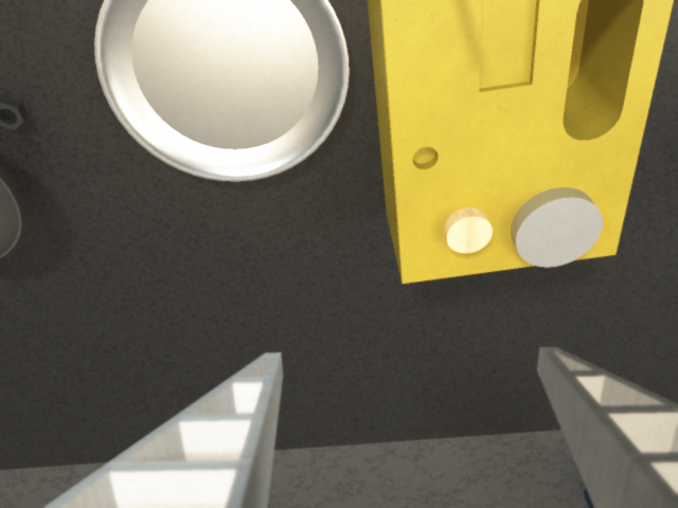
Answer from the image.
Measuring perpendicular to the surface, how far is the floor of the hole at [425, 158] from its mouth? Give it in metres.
0.007 m
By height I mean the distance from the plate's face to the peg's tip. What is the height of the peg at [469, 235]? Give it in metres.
0.009 m
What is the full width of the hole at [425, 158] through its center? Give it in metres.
0.014 m
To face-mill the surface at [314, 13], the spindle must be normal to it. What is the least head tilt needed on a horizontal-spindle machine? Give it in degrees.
69 deg
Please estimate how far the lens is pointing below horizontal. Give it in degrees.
51 deg
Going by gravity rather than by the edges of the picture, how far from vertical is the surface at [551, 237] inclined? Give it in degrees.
90 deg
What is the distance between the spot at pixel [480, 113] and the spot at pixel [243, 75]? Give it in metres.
0.146 m
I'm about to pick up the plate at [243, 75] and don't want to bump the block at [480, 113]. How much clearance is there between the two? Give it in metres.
0.015 m
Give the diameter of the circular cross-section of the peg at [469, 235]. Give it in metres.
0.026 m
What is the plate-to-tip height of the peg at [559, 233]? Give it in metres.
0.011 m
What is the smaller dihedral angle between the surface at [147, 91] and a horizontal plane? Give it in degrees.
1 deg
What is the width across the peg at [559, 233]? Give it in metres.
0.050 m
